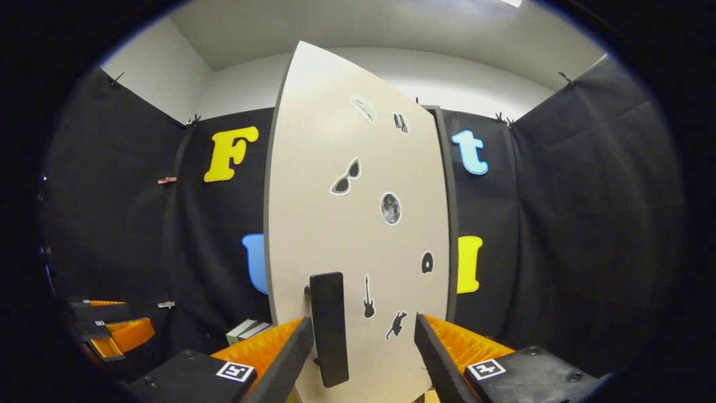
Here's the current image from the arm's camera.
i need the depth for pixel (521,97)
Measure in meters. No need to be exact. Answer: 1.20 meters.
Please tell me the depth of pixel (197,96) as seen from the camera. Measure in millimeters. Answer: Approximately 807 millimeters.
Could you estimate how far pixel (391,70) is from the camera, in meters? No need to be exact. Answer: The camera is 1.16 meters from pixel (391,70).
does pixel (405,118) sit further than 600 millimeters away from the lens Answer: No.
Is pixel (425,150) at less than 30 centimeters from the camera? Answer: No.
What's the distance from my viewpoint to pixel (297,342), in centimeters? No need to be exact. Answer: I'd estimate 11 centimeters.
